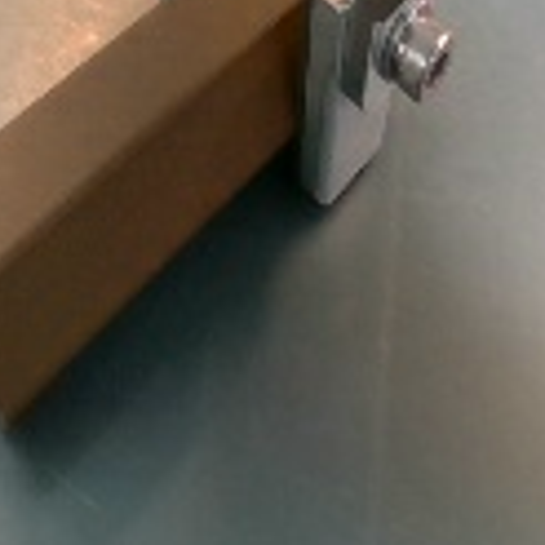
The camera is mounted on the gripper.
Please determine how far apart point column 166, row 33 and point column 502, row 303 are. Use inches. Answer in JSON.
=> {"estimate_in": 3}
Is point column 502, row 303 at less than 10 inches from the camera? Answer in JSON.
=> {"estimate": true}
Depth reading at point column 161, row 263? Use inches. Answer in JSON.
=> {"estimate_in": 5}
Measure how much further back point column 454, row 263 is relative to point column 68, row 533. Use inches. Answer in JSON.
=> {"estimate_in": 1}
